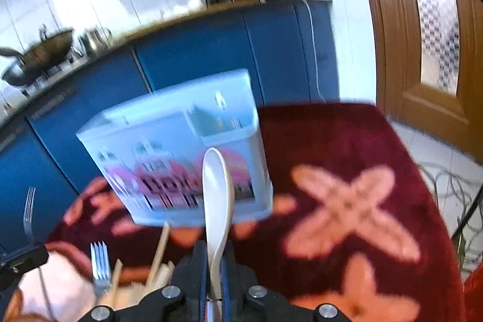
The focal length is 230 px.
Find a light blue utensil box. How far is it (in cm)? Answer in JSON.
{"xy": [149, 145], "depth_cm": 20.5}
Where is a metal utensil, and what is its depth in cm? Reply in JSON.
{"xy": [99, 253], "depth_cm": 26.9}
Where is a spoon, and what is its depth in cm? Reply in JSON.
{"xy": [217, 184], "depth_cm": 12.1}
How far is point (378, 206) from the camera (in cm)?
20.1
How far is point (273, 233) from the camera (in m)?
0.22
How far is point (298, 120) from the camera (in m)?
0.37
